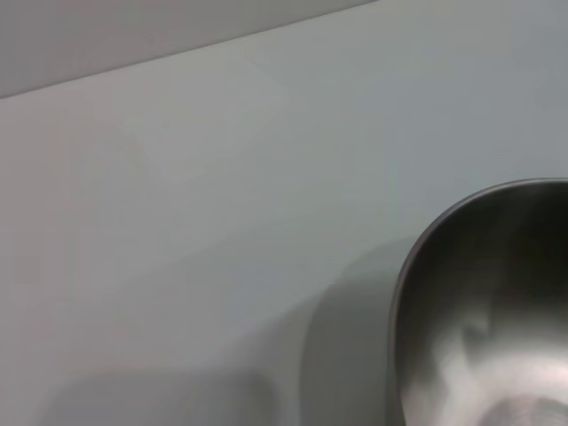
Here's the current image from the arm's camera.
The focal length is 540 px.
Query: Tell me how far into the scene the surface at 367,390 sits, measured from the camera. Answer in millimetres.
Result: 275 millimetres
Query: What depth would a depth sensor at the camera report for the surface at 124,240? Answer in millimetres.
Result: 319 millimetres
Query: I'd like the distance from the camera to the surface at 309,324. Answer in millimetres.
Result: 295 millimetres
